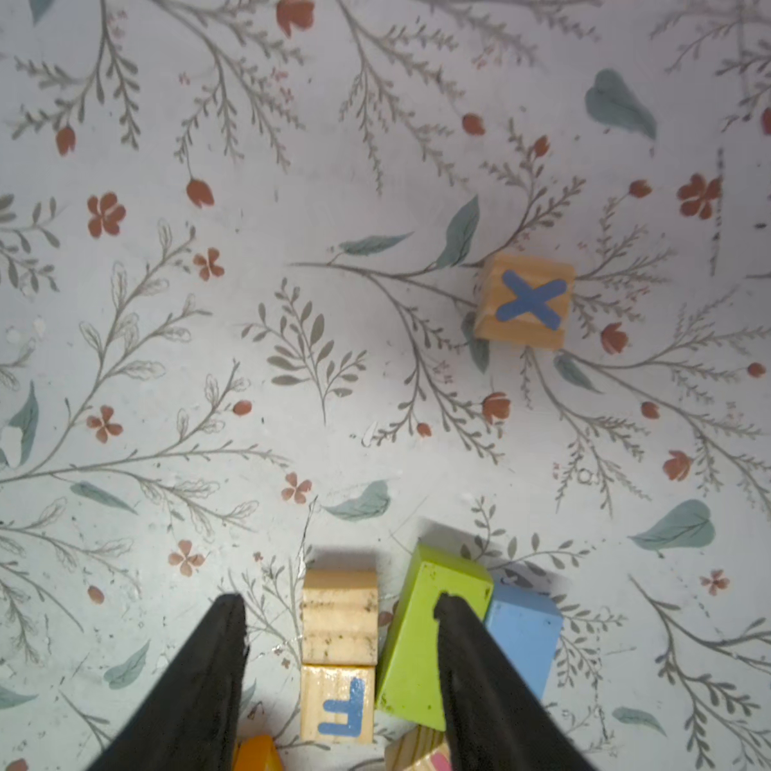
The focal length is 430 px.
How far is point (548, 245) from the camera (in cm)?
17.2
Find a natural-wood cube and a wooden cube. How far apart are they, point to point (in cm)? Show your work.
Natural-wood cube: pixel (338, 592), depth: about 17.0 cm
Wooden cube: pixel (527, 284), depth: about 15.9 cm
Difference in the image plane: about 13.1 cm
Depth difference = 17.0 - 15.9 = 1.1 cm
Straight-line distance = sqrt(difference in the image plane^2 + depth difference^2) = sqrt(13.1^2 + 1.1^2) = 13.1 cm
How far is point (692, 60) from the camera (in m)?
0.167
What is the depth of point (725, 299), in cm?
17.2
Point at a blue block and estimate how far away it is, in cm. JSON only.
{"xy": [522, 617], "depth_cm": 16.8}
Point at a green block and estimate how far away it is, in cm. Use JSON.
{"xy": [407, 697], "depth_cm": 17.2}
